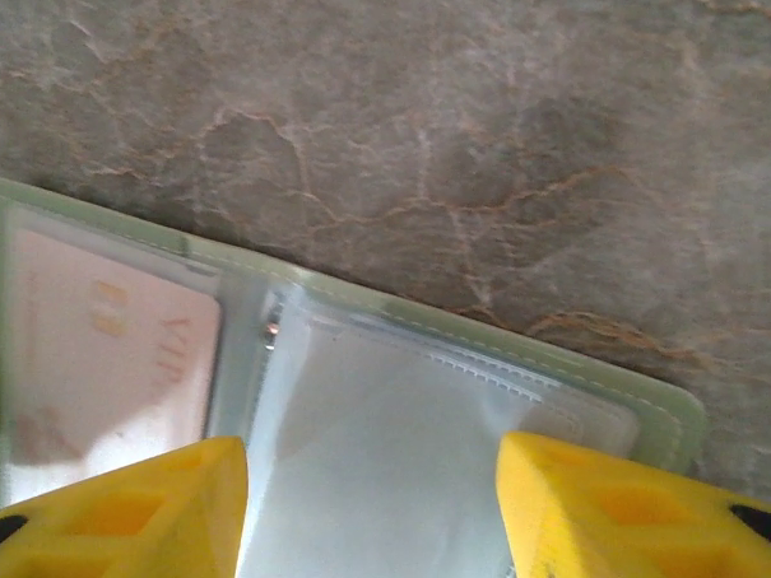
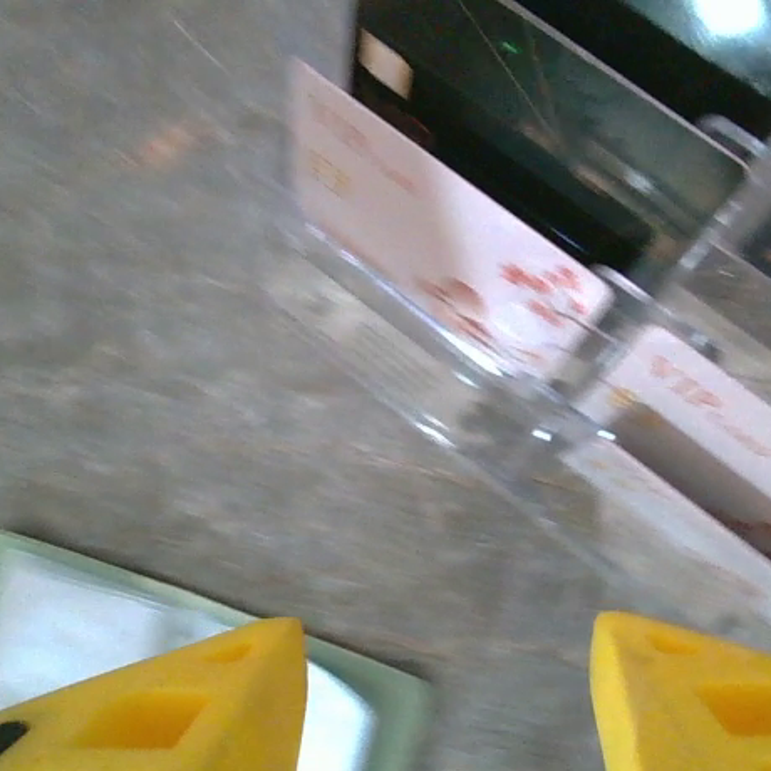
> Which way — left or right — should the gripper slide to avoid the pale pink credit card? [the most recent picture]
left
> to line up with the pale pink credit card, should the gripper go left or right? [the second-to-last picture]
left
